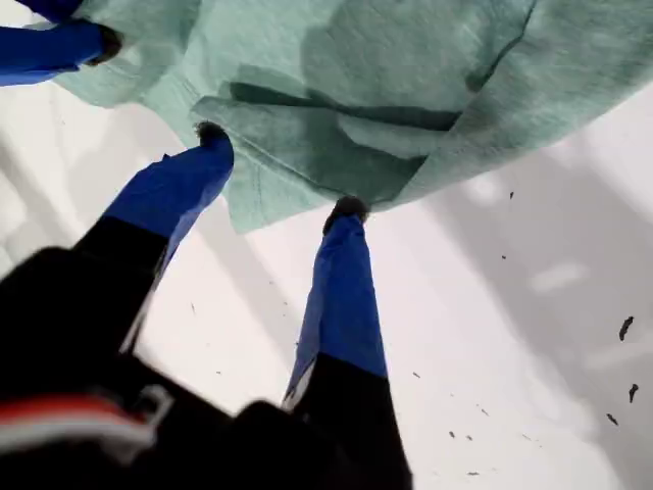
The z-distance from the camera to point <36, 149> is 0.332 meters.
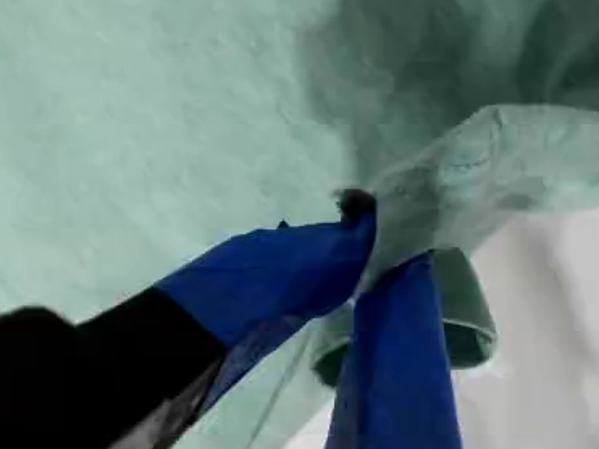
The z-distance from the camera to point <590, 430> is 0.267 meters.
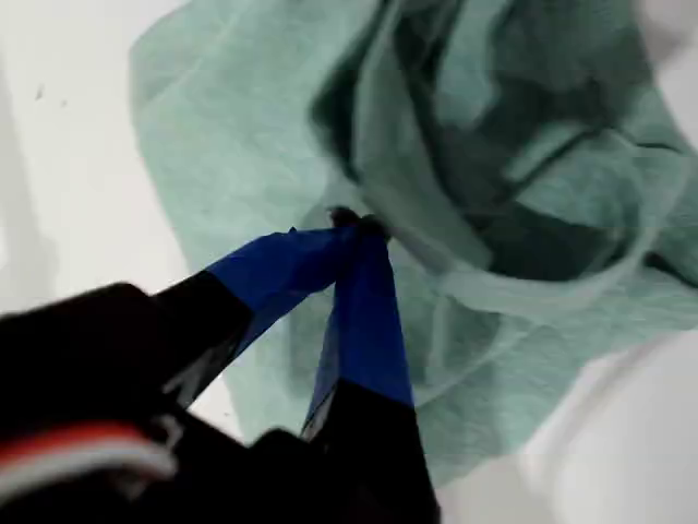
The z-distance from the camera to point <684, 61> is 0.156 meters.
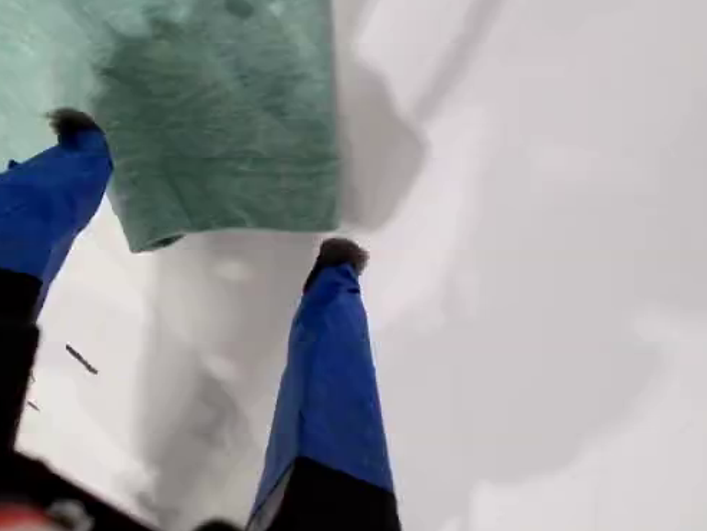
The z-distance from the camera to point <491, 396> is 0.258 meters.
